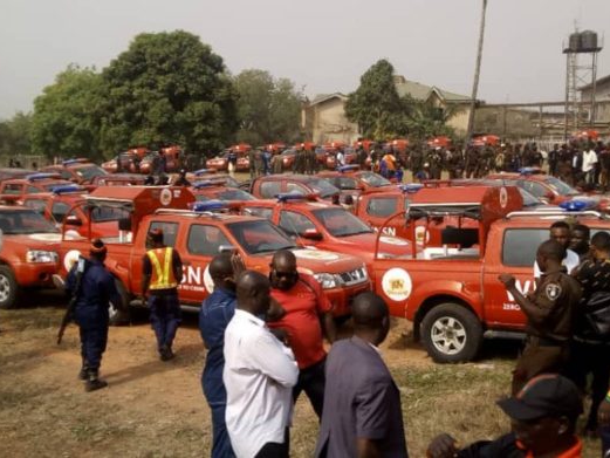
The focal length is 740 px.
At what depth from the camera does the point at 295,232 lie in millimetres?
12144

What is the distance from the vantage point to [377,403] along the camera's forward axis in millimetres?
3234

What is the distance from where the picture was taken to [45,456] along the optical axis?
6.38 metres

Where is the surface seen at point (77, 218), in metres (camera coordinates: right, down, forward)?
(-4.10, -0.19, 13.72)

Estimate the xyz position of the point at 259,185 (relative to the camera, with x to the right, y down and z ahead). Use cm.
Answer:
(-106, -101, 1742)

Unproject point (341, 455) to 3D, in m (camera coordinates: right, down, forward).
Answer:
(0.17, 1.03, 3.39)

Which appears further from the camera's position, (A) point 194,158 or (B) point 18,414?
(A) point 194,158

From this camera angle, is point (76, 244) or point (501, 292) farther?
point (76, 244)

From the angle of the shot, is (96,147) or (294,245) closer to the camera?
(294,245)

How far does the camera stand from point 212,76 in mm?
40213

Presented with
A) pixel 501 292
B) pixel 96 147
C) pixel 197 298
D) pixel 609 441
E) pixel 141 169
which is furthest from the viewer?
pixel 96 147

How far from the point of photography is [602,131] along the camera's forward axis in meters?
51.3

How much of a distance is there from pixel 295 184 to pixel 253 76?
168 feet

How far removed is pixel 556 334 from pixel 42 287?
965 cm

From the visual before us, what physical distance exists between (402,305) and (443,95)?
4962 cm

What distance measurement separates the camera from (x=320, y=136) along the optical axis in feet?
198

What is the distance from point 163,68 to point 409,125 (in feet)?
52.1

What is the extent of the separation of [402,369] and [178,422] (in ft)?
8.41

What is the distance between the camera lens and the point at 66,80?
56.9 meters

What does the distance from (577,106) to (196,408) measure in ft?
170

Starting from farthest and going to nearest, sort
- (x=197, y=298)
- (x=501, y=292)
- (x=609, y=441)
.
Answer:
(x=197, y=298) → (x=501, y=292) → (x=609, y=441)

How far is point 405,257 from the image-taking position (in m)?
8.99

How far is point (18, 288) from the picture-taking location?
11890 mm
